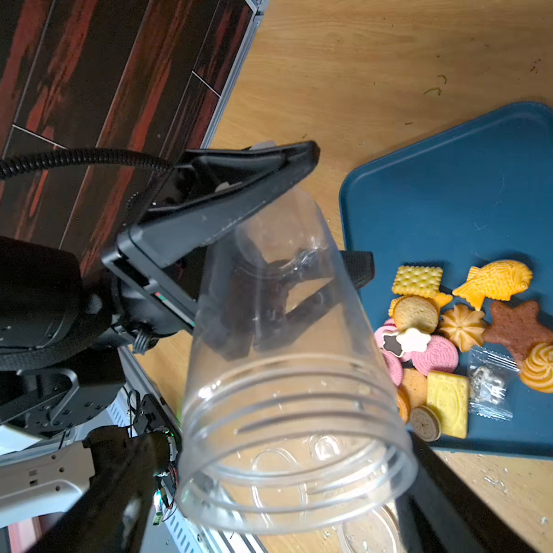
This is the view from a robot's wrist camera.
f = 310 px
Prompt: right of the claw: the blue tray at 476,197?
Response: yes

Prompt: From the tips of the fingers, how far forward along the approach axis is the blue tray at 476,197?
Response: 26 centimeters ahead.

